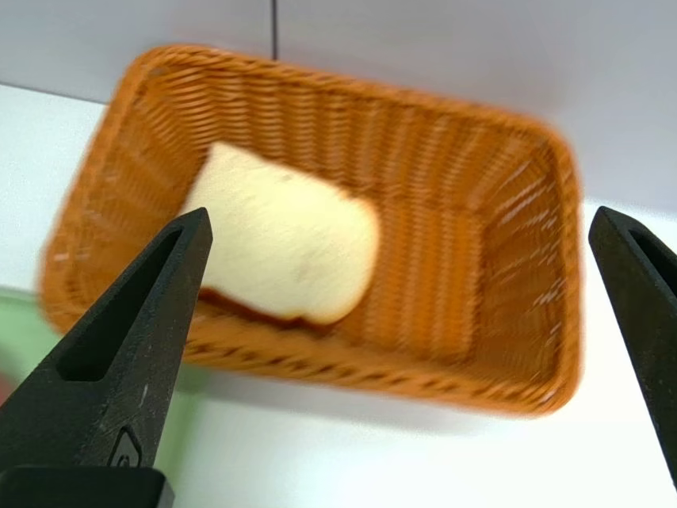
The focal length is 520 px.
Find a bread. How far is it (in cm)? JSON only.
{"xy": [296, 230], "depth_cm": 34.6}
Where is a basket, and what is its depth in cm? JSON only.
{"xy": [457, 335], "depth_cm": 36.0}
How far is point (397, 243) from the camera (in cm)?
38.2
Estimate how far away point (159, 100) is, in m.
0.336
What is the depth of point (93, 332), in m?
0.083
